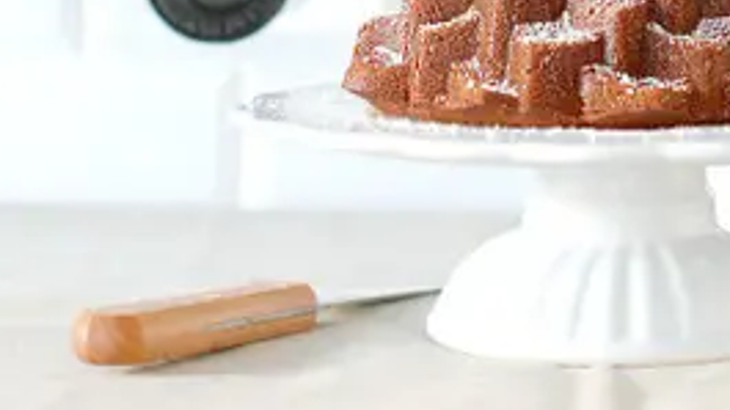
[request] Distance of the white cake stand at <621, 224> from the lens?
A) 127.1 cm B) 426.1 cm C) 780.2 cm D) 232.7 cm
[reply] A
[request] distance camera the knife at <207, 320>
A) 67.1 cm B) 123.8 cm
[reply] B
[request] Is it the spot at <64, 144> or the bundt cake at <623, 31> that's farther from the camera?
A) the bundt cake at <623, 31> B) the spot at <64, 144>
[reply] B
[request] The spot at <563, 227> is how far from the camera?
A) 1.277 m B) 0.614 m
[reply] A
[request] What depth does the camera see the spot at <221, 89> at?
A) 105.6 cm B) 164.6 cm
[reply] B
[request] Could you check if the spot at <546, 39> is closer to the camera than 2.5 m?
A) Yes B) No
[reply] A
